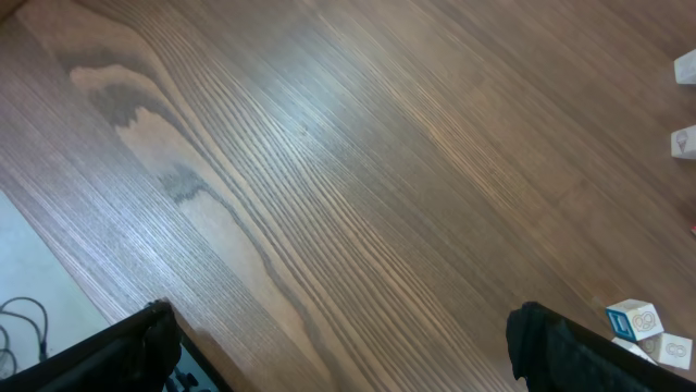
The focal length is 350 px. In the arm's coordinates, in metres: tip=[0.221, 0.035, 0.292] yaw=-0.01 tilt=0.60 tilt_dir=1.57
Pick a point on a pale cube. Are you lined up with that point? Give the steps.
Pale cube: at (668, 347)
Spot straight below the gripper: (349, 265)
Gap right in the image ≈ 0.325 m
Gap up in the image ≈ -0.078 m
Image right, in the arm's axes = (cos(yaw), sin(yaw)) = (cos(-0.01), sin(-0.01)) = (1.000, -0.010)
Image up, in the arm's axes = (-sin(yaw), cos(yaw)) = (0.010, 1.000)
Move = gap right × image right + gap up × image up = 0.325 × (1.000, -0.010) + (-0.078) × (0.010, 1.000) = (0.324, -0.081) m
Goal = tip + move = (0.221, 0.035) + (0.324, -0.081) = (0.545, -0.046) m
Length of the move = √(0.324² + (-0.081)²) = 0.334 m
Lined up (within 0.02 m)? 0.334 ≥ 0.02, so no
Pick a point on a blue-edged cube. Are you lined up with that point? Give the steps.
Blue-edged cube: at (634, 319)
Spot straight below the gripper: (349, 265)
Gap right in the image ≈ 0.293 m
Gap up in the image ≈ -0.050 m
Image right, in the arm's axes = (cos(yaw), sin(yaw)) = (cos(-0.01), sin(-0.01)) = (1.000, -0.010)
Image up, in the arm's axes = (-sin(yaw), cos(yaw)) = (0.010, 1.000)
Move = gap right × image right + gap up × image up = 0.293 × (1.000, -0.010) + (-0.050) × (0.010, 1.000) = (0.292, -0.053) m
Goal = tip + move = (0.221, 0.035) + (0.292, -0.053) = (0.513, -0.018) m
Length of the move = √(0.292² + (-0.053)²) = 0.297 m
Lined up (within 0.02 m)? 0.297 ≥ 0.02, so no
